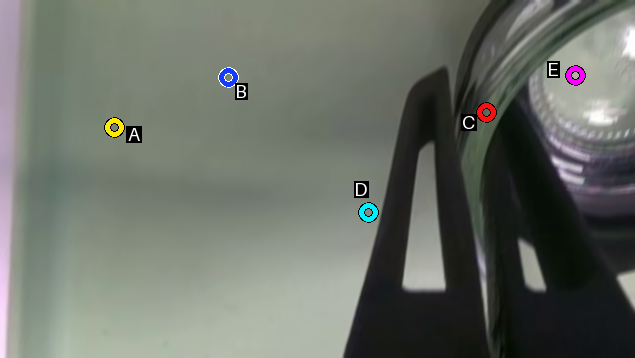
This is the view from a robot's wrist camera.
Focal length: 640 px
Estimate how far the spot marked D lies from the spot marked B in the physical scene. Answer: about 4.8 cm
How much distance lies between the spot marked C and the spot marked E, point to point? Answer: about 4.5 cm
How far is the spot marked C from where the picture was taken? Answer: about 12.2 cm
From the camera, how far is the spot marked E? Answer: about 15.1 cm
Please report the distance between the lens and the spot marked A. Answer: about 15.9 cm
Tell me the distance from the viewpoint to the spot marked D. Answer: about 16.1 cm
